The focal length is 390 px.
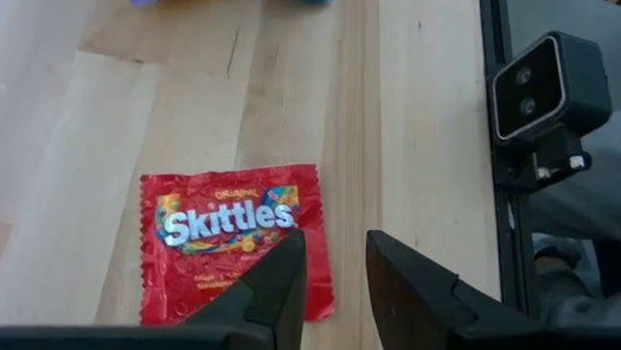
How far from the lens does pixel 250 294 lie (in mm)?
67

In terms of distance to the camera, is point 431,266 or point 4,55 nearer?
point 431,266

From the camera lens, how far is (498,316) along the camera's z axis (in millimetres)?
61

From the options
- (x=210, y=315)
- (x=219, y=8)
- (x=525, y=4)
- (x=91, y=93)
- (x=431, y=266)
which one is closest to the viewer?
(x=210, y=315)

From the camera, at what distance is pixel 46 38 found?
0.193 m

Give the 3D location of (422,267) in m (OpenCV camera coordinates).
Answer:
(0.023, 0.019, 0.081)

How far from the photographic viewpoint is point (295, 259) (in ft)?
0.275

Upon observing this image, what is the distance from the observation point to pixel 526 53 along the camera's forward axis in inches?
7.87

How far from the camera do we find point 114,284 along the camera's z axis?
16.2 centimetres

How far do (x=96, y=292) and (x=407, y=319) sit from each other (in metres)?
0.140

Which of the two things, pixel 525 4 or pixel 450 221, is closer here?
pixel 450 221

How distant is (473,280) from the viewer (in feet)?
0.631

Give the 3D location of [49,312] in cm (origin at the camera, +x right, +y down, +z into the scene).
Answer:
(-10.8, 5.7, 15.4)

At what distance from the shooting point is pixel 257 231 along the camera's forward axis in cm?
17.5

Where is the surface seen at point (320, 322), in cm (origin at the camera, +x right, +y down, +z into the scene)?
(0.4, 6.6, 17.2)

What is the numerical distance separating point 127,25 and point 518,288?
24.7 cm

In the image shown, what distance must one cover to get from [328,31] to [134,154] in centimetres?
12.9

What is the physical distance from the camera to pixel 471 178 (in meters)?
0.211

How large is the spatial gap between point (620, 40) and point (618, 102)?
0.274 m

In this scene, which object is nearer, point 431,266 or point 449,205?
point 431,266

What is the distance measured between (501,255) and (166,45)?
208 millimetres

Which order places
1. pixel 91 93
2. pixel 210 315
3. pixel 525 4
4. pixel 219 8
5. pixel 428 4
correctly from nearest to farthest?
pixel 210 315
pixel 91 93
pixel 219 8
pixel 428 4
pixel 525 4

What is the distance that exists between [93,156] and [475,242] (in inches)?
7.65
